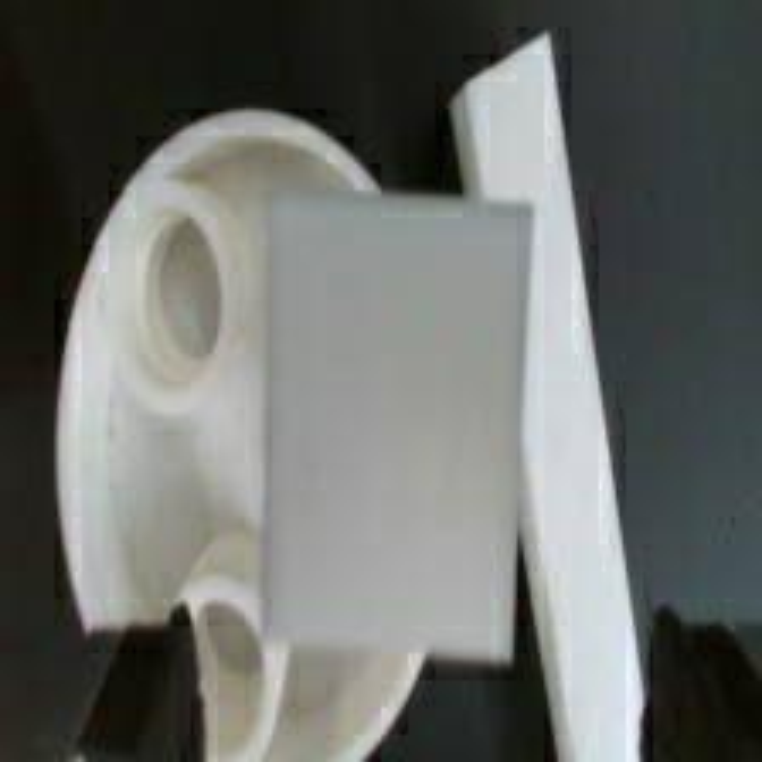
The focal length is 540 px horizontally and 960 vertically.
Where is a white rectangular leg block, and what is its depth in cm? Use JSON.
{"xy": [396, 324], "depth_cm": 7.0}
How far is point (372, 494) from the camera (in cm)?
7.3
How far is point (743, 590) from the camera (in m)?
0.17
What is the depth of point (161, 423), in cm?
15.4
